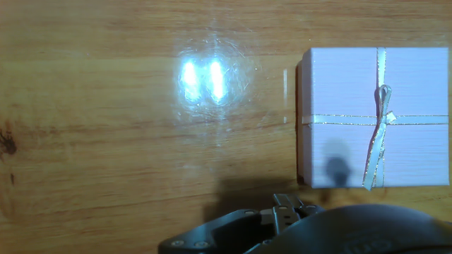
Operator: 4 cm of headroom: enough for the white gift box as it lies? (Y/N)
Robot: N.
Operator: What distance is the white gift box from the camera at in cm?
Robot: The white gift box sits about 33.7 cm away.
